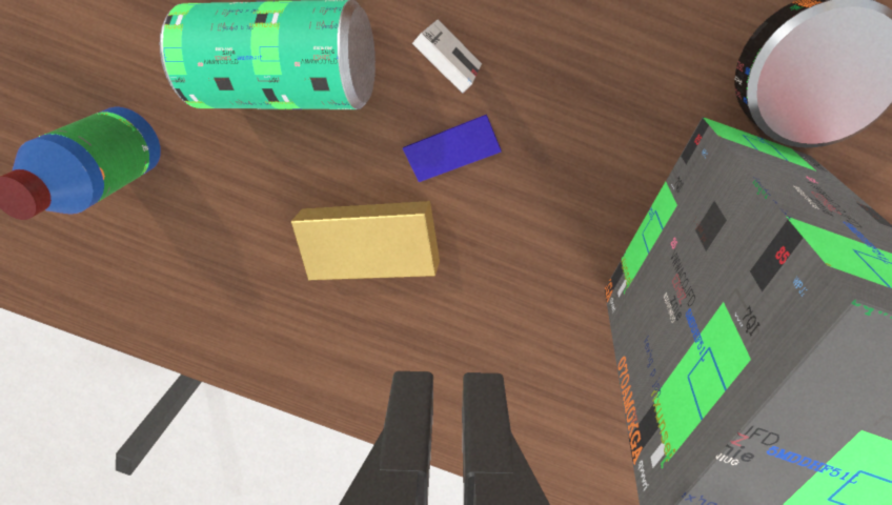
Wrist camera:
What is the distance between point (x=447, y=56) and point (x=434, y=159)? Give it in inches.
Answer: 4 inches.
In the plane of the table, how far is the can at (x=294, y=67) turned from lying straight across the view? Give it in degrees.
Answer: 2°.
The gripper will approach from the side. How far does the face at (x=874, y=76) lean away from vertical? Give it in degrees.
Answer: 90°.
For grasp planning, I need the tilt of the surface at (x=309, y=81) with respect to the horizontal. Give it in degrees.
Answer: 15°.
